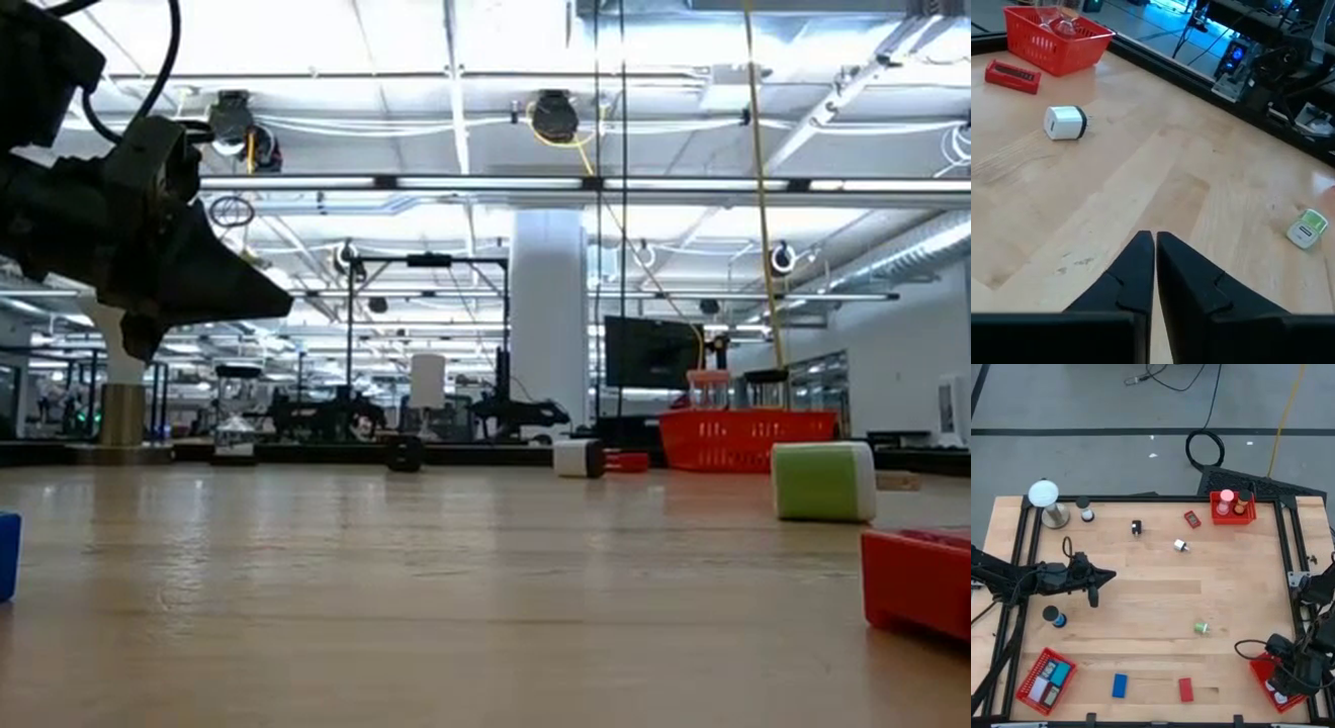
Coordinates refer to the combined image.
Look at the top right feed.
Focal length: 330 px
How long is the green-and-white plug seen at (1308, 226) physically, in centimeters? Approximately 4.2 centimeters
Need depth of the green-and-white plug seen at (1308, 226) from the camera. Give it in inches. Approximately 13.1 inches
